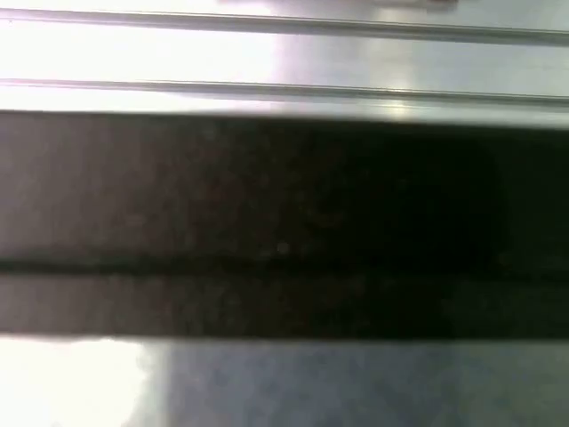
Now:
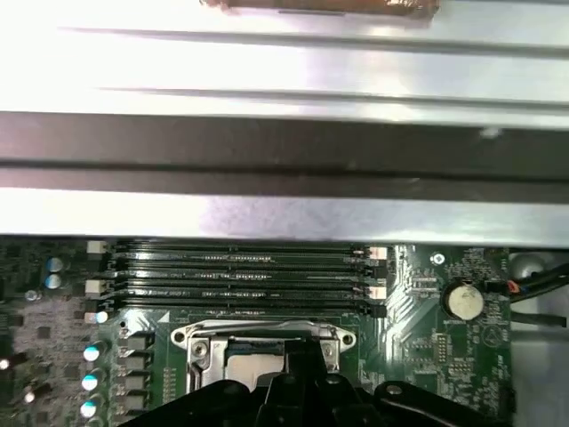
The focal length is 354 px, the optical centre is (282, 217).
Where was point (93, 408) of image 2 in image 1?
out of view
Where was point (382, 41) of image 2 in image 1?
[401, 27]
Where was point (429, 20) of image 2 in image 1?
[455, 2]
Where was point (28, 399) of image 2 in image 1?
out of view
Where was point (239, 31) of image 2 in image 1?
[238, 16]
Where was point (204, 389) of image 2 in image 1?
on the gripper
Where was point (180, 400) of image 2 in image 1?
on the gripper
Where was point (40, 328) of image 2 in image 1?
out of view
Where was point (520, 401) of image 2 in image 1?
out of view
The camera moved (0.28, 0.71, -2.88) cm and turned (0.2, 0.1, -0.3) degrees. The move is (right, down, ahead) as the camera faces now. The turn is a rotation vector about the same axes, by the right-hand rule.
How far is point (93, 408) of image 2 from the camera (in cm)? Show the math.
In image 1: out of view, so can't triangulate
Estimated depth ≈ 18.3 cm
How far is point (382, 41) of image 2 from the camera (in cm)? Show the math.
In image 1: (401, 27)
Lens distortion: small
Without the rotation = (401, 27) rotated by (-0.2, -0.1, 0.3) degrees = (401, 29)
Disparity in x = 401 - 382 = 19 px
Pixels from centre = 401 - 282 = 119 px
Depth = (focal length × move right - pixels from centre × move ahead) / disparity = (354 × 0.28 - 119 × (-2.88)) / 19 = (99.12 - (-342.72)) / 19 = 441.84 / 19 = 23.3 cm
